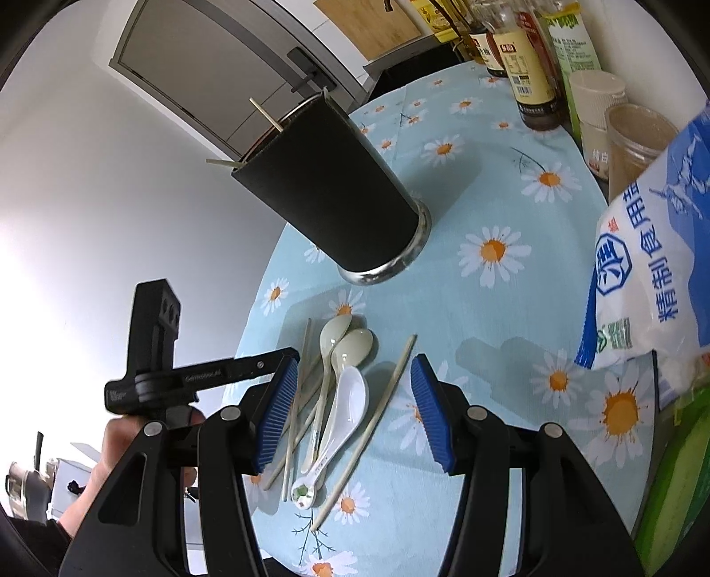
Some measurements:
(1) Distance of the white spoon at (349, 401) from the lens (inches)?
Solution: 8.1 inches
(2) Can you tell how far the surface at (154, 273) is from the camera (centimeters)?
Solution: 111.5 centimeters
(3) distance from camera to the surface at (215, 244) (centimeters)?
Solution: 140.8 centimeters
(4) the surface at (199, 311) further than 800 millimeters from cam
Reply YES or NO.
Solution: YES
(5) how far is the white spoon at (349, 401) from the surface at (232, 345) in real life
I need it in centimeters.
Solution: 142.3 centimeters
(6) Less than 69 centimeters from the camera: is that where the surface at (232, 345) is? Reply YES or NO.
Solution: NO
